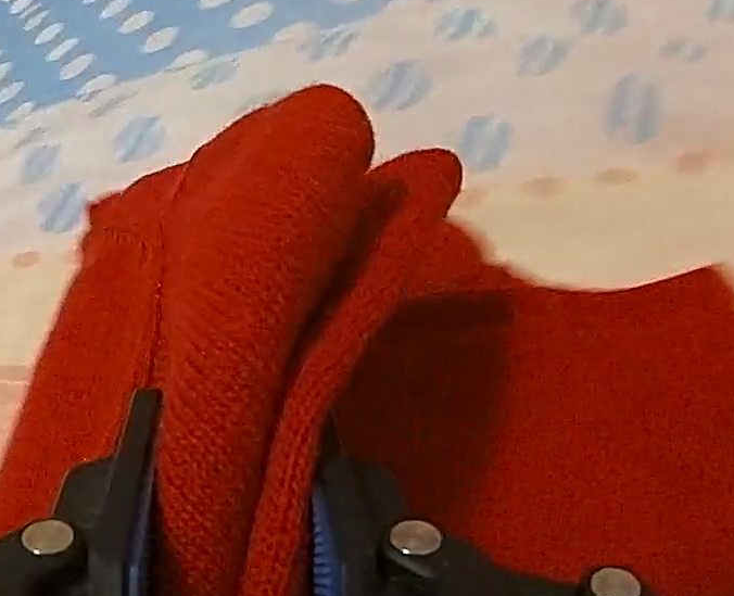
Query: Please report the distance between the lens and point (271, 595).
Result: About 8.3 cm.
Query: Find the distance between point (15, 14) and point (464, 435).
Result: Around 64.8 cm, point to point.
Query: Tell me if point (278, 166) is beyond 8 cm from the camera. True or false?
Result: true
